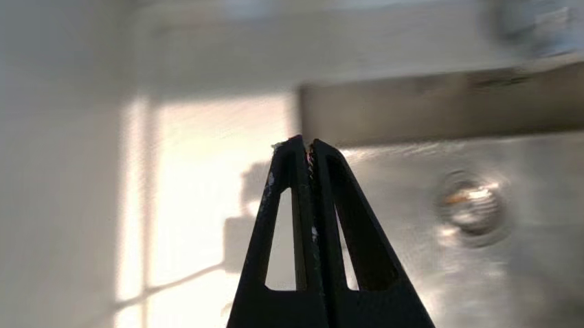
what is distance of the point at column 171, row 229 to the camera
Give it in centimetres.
45.5cm.
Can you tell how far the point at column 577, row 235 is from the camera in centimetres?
68.0cm.
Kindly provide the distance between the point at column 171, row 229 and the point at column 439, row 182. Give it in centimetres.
43.8cm.
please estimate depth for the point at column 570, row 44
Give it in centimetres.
50.2cm.
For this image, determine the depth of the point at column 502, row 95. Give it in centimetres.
56.7cm.
